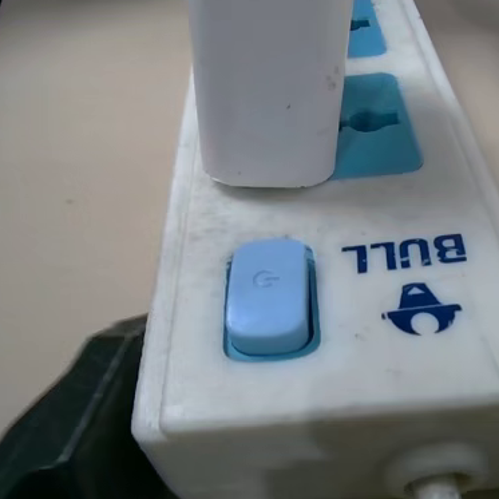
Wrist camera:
(1) If the blue switch located at column 268, row 311 were stacked directly on top of the power strip located at column 438, row 371, which way would the blue switch located at column 268, row 311 have to shift sideways in the image: left or right?
Solution: Right
(2) Is the power strip located at column 438, row 371 closer to the image's left edge than to its right edge?
Solution: No
